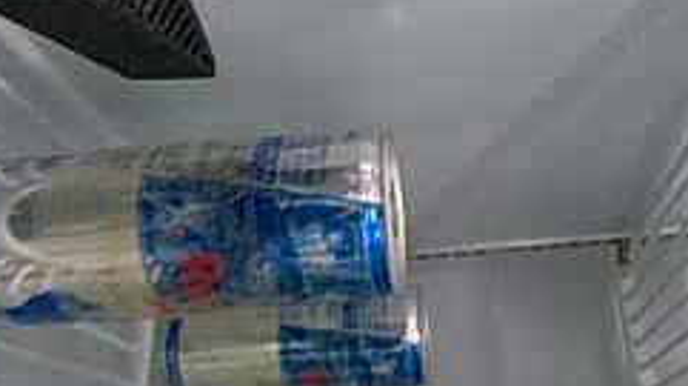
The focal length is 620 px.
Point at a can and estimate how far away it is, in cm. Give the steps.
Position in the image: (332, 347)
Endpoints: (153, 367), (425, 337)
Apparent span = √((425 - 153)² + (367 - 337)²) = 274 px
Actual span ≈ 13.2 cm
Depth = focal length · actual span / apparent span = 620 · 13.2 / 274 = 29.9 cm
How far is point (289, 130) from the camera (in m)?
0.298
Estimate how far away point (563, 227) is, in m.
0.433
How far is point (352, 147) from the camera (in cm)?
18.2
